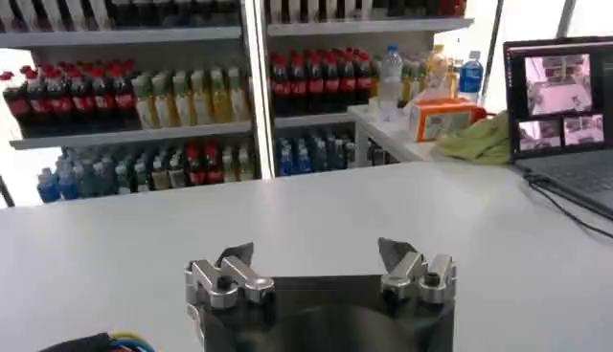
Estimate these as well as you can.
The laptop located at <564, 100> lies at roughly 65.6 cm from the camera.
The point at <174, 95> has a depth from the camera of 125.3 cm.
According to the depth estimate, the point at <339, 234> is 45.0 cm from the camera.
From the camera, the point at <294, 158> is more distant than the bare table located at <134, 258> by 102.8 cm.
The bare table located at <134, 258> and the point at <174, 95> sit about 99.9 cm from each other.
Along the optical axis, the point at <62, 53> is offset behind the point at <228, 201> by 83.6 cm.
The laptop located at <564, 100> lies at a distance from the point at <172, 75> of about 130.0 cm.
